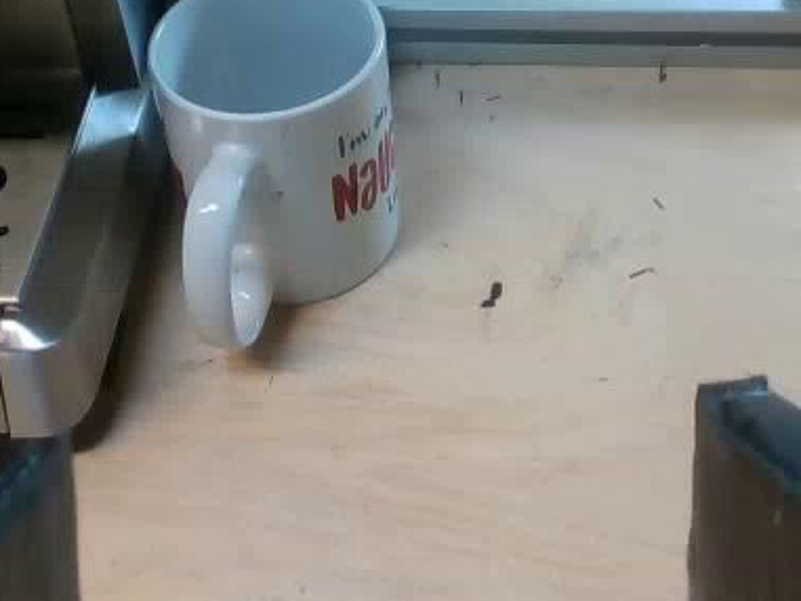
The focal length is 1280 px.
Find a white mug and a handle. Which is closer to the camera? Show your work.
White mug: at (268, 64), depth ≈ 47.5 cm
Handle: at (226, 265), depth ≈ 40.3 cm
Comparison: 40.3 < 47.5
Closer: handle
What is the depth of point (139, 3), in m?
0.481
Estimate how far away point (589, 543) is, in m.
0.396
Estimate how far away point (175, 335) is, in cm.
46.7
